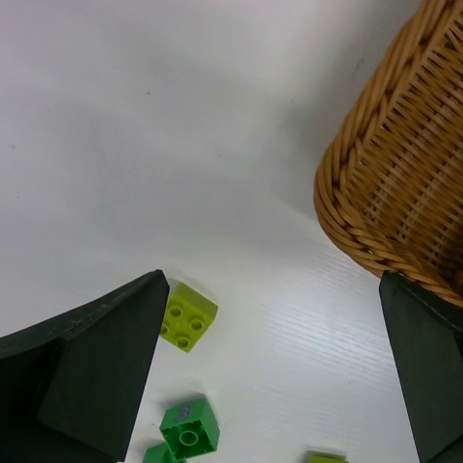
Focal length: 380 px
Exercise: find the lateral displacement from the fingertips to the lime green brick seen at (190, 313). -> Left 56 mm.
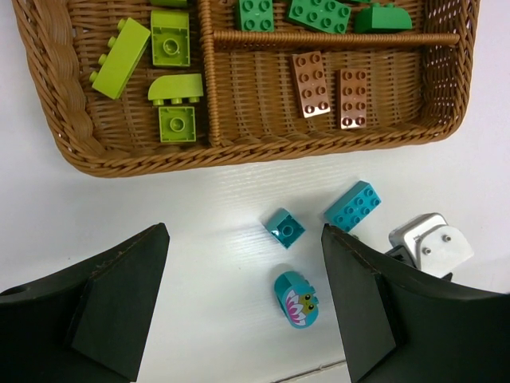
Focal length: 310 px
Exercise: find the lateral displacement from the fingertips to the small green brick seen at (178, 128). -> Left 67 mm.
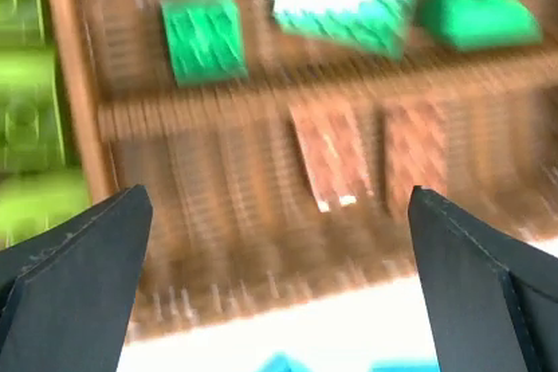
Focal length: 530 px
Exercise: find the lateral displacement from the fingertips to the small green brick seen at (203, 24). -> Left 37 mm.
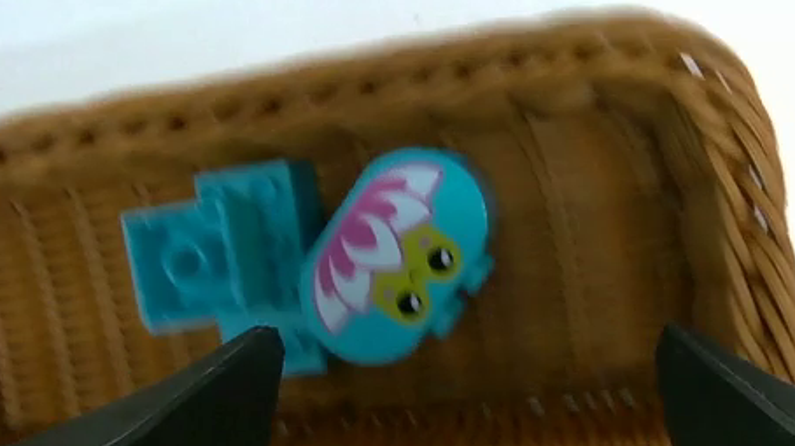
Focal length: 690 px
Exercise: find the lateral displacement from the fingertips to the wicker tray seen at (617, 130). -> Right 46 mm.
